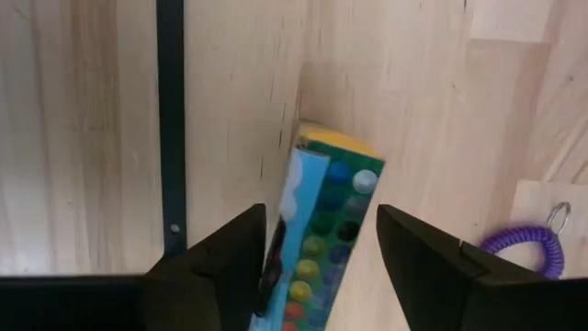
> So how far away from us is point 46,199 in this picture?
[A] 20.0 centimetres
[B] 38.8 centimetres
[A]
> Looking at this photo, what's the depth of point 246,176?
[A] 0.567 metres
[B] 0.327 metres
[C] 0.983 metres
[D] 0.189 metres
[D]
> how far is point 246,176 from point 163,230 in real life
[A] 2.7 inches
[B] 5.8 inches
[A]
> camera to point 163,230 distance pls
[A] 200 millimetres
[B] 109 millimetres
[A]
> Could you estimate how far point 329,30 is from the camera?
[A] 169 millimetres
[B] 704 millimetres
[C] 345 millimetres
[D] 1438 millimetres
[A]
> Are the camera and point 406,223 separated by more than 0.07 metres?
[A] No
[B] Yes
[B]
